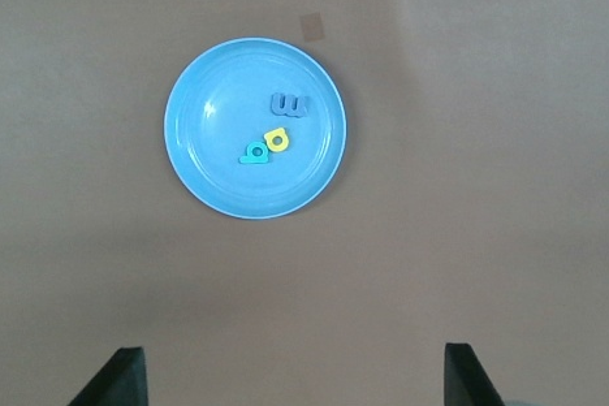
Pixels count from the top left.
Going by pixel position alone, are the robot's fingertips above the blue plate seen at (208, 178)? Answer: no
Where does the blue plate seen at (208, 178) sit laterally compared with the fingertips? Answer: left: 126 millimetres
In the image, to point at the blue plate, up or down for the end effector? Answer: up
